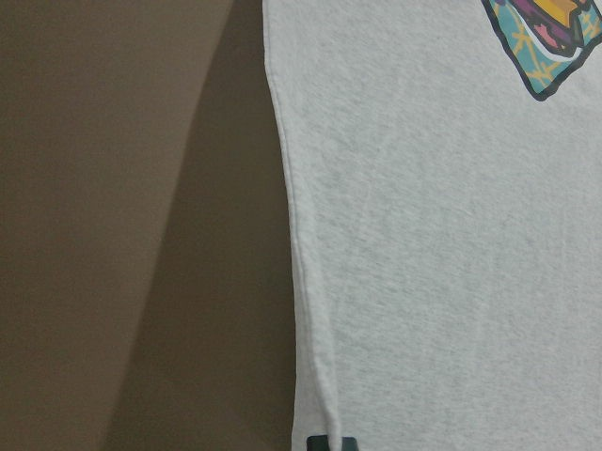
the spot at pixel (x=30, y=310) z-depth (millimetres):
197
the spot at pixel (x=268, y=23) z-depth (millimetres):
273
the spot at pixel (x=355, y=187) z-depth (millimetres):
286
